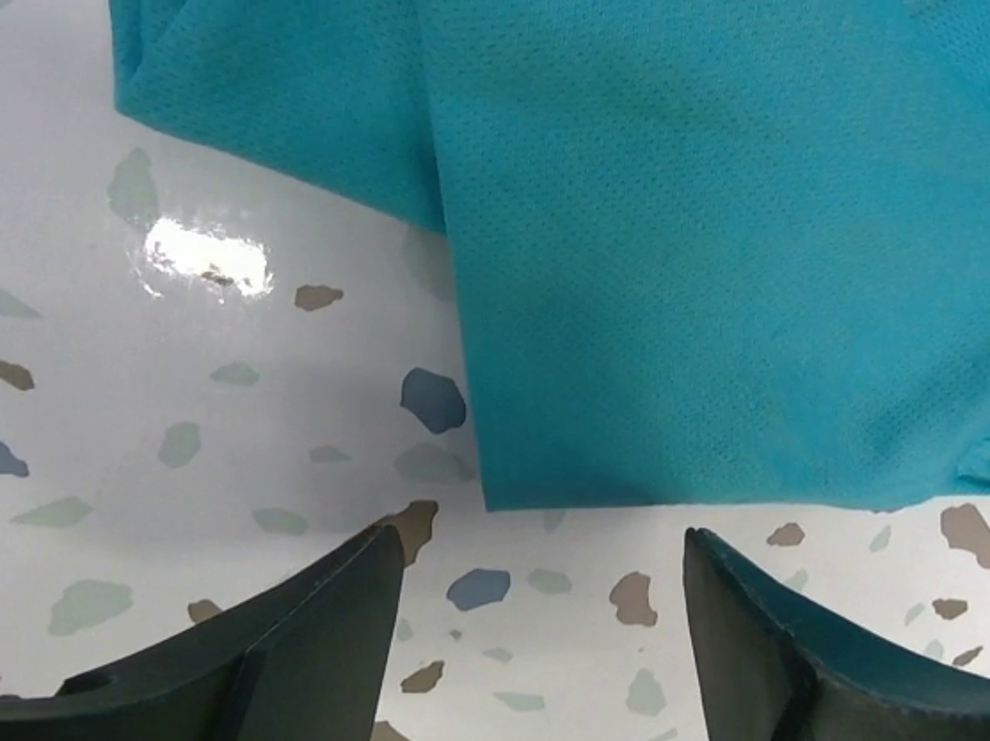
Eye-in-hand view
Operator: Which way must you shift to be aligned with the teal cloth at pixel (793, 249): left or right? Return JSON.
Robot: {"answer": "right"}
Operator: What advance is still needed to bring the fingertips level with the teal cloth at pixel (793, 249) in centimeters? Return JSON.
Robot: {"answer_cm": 3.5}
